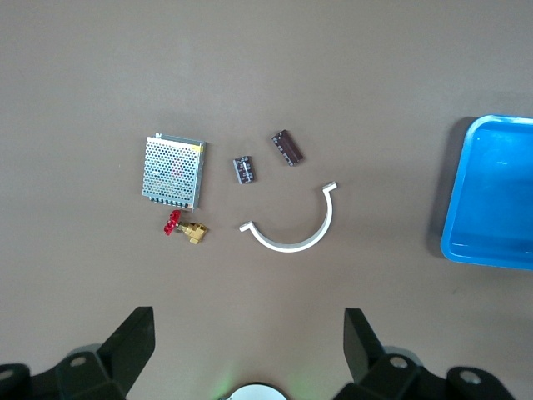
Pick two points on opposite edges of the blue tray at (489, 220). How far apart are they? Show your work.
Actual size ≈ 26.3 cm
Edge pixels: (486, 264), (499, 116)
Size in the image = sqrt((499 - 486)^2 + (264 - 116)^2) = 149 px
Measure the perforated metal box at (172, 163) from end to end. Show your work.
Actual size ≈ 12.6 cm
Edge pixels: (167, 204), (176, 137)
Size in the image = sqrt((176 - 167)^2 + (204 - 137)^2) = 68 px
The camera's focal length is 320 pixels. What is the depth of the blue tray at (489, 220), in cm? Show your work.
Depth = focal length * actual size / size in the image = 320 * 26.3 / 149 = 56.5 cm
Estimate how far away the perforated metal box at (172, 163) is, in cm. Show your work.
Depth = focal length * actual size / size in the image = 320 * 12.6 / 68 = 59.3 cm
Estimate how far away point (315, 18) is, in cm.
54.5
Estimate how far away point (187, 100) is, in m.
0.590
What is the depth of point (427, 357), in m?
0.674
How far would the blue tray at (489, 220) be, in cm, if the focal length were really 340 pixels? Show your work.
Depth = focal length * actual size / size in the image = 340 * 26.3 / 149 = 60.0 cm
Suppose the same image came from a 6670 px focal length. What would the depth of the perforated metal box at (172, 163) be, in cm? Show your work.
Depth = focal length * actual size / size in the image = 6670 * 12.6 / 68 = 1235.9 cm
